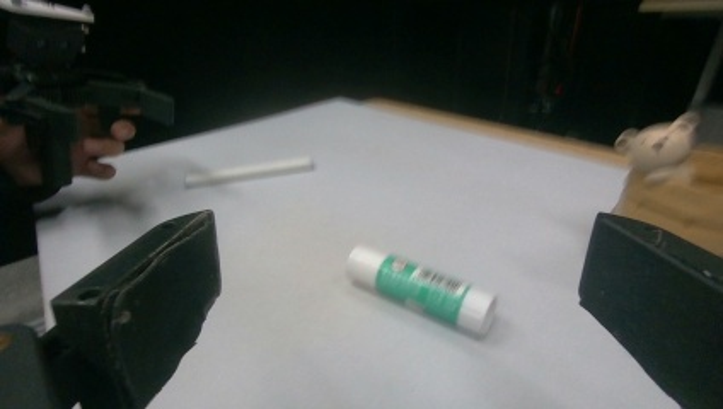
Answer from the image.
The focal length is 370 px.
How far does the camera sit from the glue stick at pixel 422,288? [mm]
222 millimeters.
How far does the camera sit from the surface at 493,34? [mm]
1432 millimeters.
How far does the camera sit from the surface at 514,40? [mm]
1408 millimeters.
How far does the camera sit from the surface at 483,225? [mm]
316 millimeters.
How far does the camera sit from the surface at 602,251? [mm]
73 millimeters.
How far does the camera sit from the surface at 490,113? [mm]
1581 millimeters.
